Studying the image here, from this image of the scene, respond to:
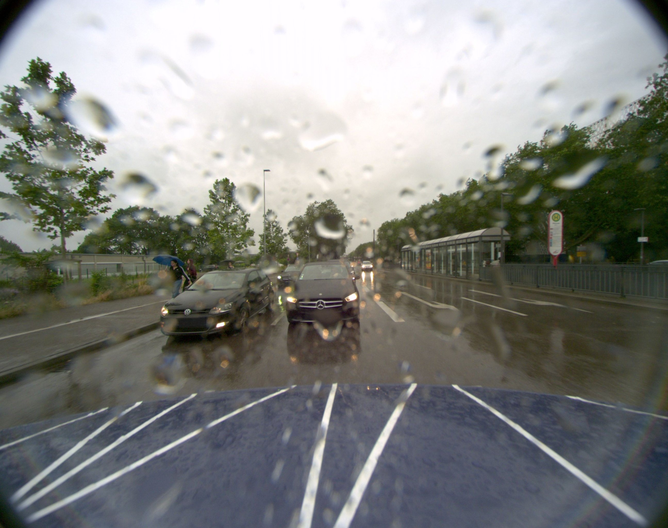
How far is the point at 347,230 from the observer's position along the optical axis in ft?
215

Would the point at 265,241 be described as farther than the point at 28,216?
Yes

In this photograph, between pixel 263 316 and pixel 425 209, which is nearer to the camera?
pixel 263 316

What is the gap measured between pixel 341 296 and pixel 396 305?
12.4ft

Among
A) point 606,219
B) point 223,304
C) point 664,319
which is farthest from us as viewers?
point 606,219

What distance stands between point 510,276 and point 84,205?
59.8 feet

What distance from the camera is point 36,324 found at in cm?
611

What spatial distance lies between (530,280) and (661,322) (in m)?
4.77

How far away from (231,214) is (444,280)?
1839 cm

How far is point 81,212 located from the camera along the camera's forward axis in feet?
26.3

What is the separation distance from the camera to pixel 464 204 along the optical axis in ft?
131

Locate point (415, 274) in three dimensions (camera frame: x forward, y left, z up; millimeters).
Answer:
(23096, -7931, -802)

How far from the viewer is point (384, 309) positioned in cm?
783

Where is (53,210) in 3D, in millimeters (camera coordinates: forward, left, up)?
(7948, 9544, 1891)

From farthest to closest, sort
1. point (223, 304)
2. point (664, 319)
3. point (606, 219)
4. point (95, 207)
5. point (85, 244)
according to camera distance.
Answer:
point (85, 244) > point (606, 219) > point (95, 207) > point (664, 319) > point (223, 304)

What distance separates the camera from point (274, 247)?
32726 mm

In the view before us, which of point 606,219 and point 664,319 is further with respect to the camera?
point 606,219

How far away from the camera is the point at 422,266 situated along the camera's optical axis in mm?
23340

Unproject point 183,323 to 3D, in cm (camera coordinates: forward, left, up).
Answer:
(448, 291, -108)

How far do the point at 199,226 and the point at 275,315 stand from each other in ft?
206

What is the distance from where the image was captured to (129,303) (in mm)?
9068

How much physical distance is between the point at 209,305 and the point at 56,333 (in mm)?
3953

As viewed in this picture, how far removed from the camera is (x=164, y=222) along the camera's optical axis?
197 ft
